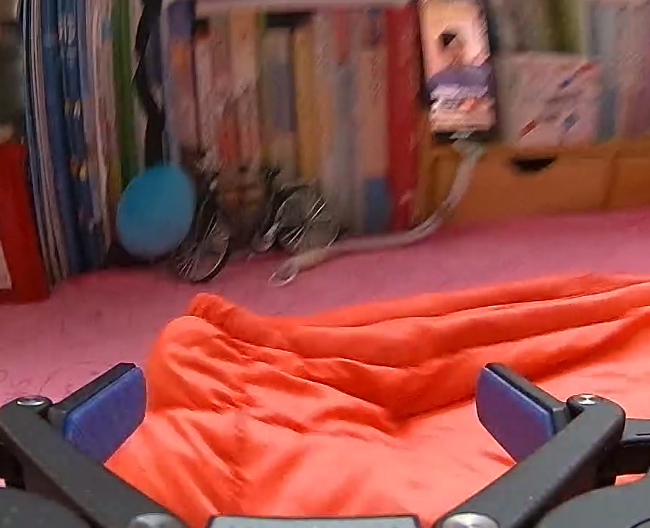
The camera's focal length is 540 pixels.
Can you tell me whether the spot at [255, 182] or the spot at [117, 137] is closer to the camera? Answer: The spot at [117, 137].
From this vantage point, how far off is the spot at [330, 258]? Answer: About 485 millimetres.
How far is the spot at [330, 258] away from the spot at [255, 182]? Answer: About 99 millimetres.
